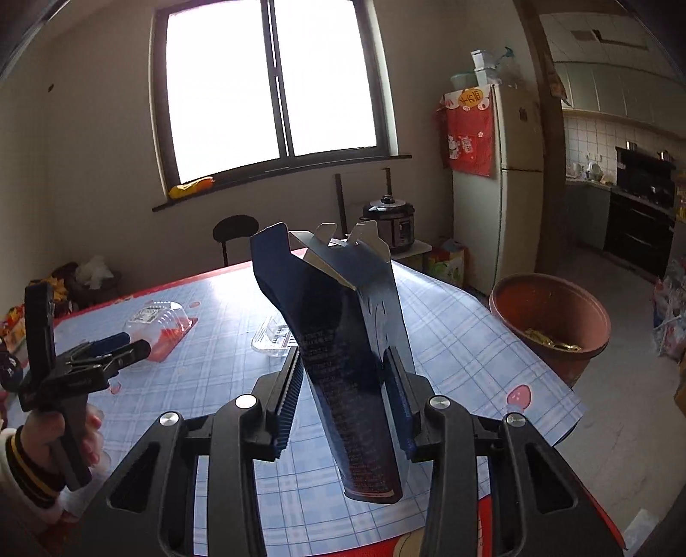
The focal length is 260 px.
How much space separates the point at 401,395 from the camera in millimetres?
79

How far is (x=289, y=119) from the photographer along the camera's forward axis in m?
1.323

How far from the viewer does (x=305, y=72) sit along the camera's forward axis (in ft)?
4.046

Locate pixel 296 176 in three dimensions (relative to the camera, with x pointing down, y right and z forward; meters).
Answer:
(-0.606, -0.249, 1.374)

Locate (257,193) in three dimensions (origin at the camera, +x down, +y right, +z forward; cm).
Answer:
(-50.0, -45.3, 132.8)

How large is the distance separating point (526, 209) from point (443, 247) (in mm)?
632

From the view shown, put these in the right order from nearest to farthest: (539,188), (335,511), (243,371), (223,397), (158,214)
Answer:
1. (335,511)
2. (223,397)
3. (243,371)
4. (158,214)
5. (539,188)

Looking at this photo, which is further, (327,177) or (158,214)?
(327,177)

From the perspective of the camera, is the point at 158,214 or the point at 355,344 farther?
the point at 158,214

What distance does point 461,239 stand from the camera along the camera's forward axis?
66.06 inches

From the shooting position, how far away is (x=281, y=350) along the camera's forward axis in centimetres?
33.8

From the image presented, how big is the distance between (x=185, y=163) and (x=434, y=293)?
1499mm

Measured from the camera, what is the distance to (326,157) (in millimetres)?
1499

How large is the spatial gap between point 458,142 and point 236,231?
141.0 centimetres

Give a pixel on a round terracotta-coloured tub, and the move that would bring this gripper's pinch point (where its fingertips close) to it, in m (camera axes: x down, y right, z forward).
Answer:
[553,317], offset (0.035, 0.470, 0.316)

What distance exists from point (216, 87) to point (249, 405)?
67.14 inches

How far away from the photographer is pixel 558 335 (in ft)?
1.425

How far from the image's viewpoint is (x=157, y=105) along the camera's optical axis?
3.115 feet
